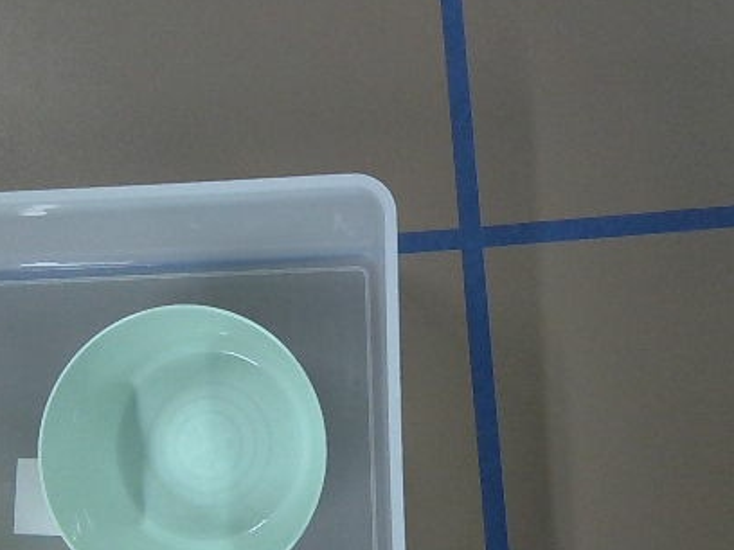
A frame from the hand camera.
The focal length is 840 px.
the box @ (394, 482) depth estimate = 28 centimeters
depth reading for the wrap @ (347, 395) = No wrap visible
